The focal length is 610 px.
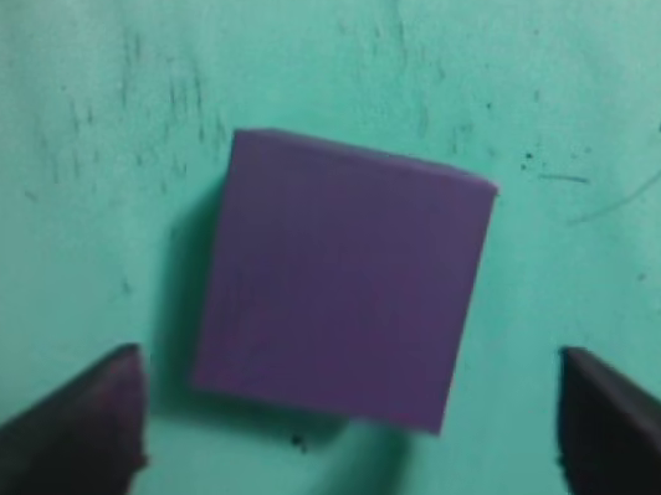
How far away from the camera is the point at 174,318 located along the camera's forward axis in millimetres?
189

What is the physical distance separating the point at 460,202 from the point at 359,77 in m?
0.07

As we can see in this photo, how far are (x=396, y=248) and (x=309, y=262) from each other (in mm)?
18

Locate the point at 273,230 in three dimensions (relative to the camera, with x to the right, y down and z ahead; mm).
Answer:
(-12, -4, 126)

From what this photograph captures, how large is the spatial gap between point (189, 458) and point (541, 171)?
5.45 inches

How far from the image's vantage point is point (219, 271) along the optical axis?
128 millimetres

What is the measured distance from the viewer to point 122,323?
189 mm

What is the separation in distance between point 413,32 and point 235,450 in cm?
13.8

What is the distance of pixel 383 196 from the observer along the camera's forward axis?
0.407 ft

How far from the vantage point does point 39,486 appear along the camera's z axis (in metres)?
0.08

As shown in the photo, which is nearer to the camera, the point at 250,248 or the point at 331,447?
the point at 250,248

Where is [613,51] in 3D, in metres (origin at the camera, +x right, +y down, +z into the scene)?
(0.081, -0.056, 0.170)

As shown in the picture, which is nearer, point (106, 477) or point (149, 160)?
point (106, 477)

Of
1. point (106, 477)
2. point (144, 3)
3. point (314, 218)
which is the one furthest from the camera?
point (144, 3)

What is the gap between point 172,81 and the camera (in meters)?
0.18

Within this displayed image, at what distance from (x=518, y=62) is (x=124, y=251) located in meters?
0.13

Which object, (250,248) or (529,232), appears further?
(529,232)

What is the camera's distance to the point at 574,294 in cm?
18.3

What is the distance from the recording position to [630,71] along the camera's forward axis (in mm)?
171

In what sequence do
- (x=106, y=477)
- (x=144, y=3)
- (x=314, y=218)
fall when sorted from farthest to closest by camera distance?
1. (x=144, y=3)
2. (x=314, y=218)
3. (x=106, y=477)

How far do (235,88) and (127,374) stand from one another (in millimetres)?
97

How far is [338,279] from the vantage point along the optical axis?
12.7cm

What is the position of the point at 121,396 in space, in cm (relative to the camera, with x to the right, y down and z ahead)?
(-3.4, 2.4, 10.4)
